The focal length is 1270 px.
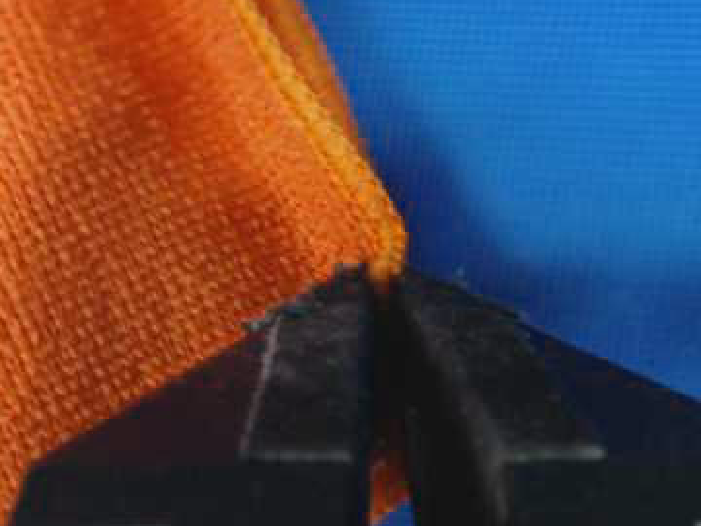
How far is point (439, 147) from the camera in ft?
0.496

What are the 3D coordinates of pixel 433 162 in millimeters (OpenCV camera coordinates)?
(10, -12, 151)

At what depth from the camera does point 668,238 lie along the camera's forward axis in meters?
0.148

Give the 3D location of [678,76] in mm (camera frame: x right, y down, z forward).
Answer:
(38, -22, 149)

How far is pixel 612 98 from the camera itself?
15.0 centimetres

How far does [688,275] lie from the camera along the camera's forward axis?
148mm

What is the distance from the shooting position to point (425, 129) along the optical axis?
0.151m

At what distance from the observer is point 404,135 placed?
153mm

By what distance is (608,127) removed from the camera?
0.150 metres

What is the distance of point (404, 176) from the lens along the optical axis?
0.155 m

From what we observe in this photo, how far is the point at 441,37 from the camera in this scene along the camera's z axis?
152 mm
